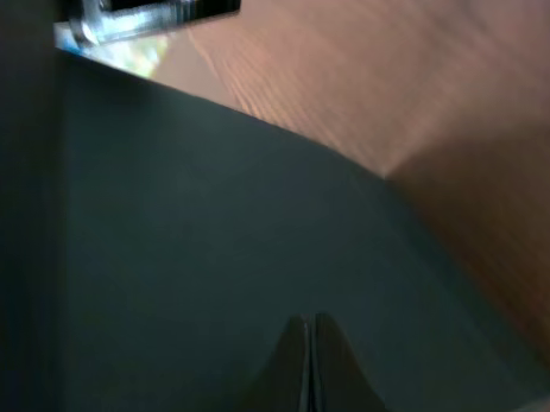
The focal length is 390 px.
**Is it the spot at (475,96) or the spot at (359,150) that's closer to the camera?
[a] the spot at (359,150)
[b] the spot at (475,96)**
[b]

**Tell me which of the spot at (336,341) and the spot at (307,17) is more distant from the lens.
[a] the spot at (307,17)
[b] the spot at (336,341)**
[a]

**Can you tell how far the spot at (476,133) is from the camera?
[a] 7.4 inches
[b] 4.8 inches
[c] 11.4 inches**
[c]

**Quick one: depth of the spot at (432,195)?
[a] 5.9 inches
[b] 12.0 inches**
[b]

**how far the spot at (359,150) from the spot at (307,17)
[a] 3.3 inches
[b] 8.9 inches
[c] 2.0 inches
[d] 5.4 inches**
[b]

